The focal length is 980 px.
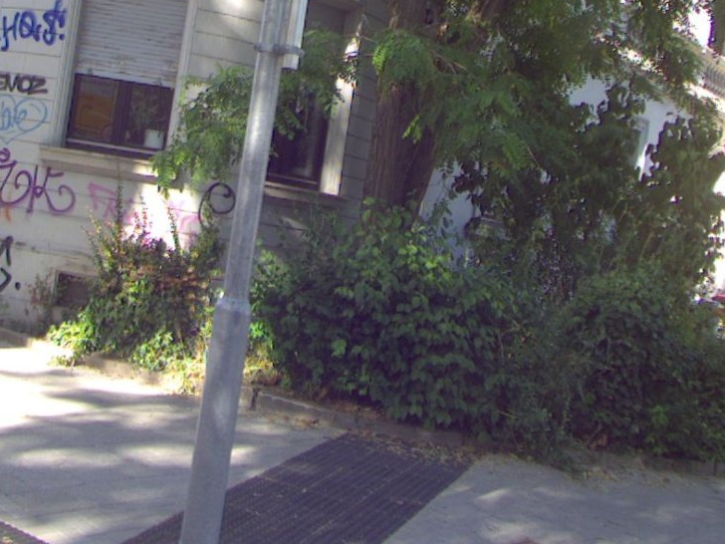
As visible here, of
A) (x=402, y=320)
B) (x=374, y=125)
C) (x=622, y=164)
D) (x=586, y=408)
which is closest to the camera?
(x=402, y=320)

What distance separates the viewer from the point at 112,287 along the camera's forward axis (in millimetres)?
7838

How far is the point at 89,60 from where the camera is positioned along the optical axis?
29.2 ft

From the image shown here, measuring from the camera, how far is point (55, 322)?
8.67m

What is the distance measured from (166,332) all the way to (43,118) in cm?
252

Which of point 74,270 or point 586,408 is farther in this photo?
point 74,270

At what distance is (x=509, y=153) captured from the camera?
23.9 ft

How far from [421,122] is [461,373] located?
2657mm

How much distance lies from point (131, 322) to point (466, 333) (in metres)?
2.65

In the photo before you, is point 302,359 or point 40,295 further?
point 40,295

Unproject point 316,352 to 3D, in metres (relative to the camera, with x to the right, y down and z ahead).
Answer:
(-0.36, 0.57, 7.33)

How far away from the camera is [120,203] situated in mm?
8793

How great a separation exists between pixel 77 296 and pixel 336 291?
2.89m

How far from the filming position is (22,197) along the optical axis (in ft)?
28.8

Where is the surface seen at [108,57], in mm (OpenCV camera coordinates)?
(-2392, -1938, 8921)

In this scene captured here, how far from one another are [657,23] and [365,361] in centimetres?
333

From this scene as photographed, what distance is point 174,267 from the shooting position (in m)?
7.72

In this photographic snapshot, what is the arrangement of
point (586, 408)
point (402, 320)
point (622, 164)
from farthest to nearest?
point (622, 164) → point (586, 408) → point (402, 320)

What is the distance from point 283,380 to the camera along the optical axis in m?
7.63

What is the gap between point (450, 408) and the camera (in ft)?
23.8

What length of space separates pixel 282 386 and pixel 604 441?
2422 mm

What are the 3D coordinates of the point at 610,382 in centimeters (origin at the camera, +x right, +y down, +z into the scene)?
(178, 77, 771)

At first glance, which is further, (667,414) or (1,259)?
(1,259)
